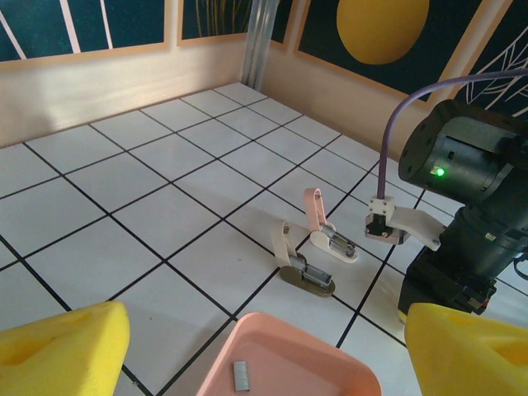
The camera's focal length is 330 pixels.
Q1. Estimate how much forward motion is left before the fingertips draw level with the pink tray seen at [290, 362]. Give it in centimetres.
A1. Around 13.6 centimetres forward.

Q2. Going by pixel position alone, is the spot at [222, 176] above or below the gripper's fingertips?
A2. The spot at [222, 176] appears above the gripper's fingertips in the shot.

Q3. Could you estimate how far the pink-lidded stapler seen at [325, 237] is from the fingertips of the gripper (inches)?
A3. Distance is 13.2 inches.

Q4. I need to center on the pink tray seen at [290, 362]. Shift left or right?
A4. From what I can see, right.

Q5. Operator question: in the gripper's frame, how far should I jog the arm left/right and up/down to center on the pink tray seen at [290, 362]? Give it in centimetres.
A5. Aligning the claw with the pink tray seen at [290, 362] in the tool frame takes 2.4 centimetres right and 20.0 centimetres down.

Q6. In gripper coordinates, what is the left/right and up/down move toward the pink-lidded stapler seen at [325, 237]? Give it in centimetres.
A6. The gripper should go 7.8 centimetres right and 15.6 centimetres down.

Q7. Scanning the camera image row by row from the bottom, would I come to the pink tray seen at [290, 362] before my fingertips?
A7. Yes.

